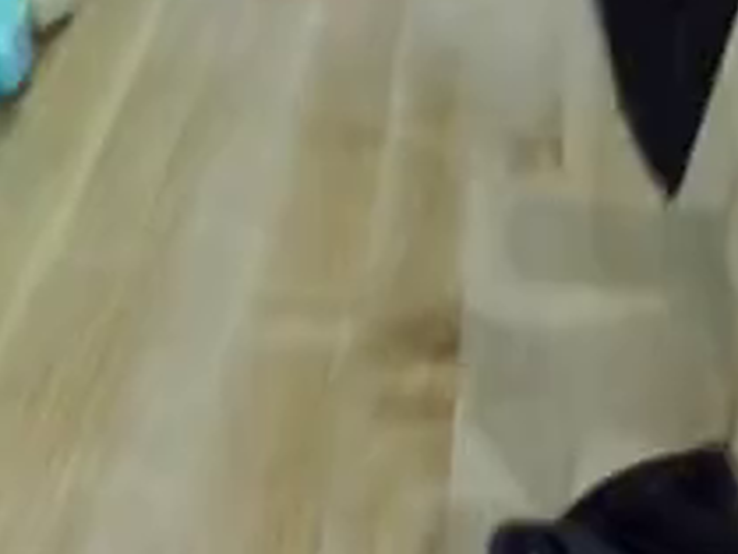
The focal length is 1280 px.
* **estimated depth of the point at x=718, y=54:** 13.5 inches
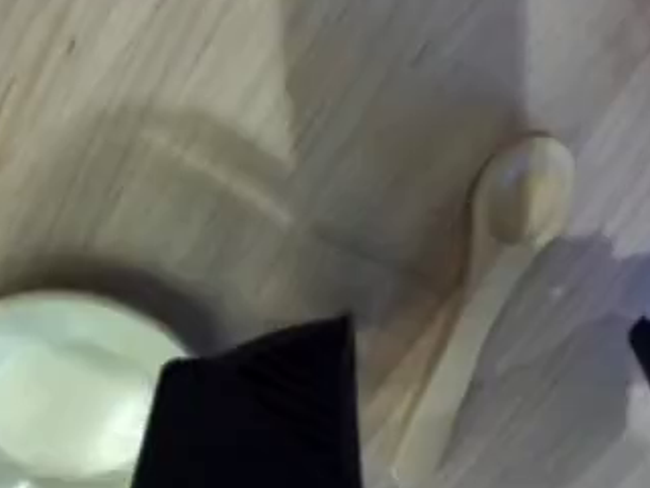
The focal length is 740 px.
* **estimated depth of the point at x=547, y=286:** 8.3 inches
